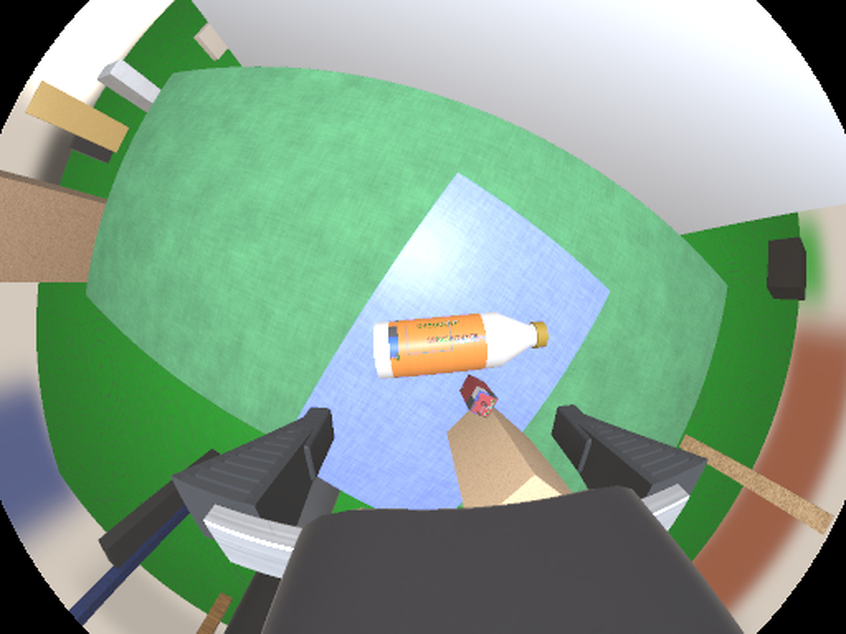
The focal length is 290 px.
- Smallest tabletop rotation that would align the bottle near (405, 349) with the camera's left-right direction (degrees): 5 deg
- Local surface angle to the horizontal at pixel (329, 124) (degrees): 0 deg
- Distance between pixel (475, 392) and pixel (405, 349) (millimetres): 85 millimeters
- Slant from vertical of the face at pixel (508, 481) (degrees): 0 deg
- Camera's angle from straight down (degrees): 4 deg
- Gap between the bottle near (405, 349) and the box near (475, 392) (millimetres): 13 millimeters
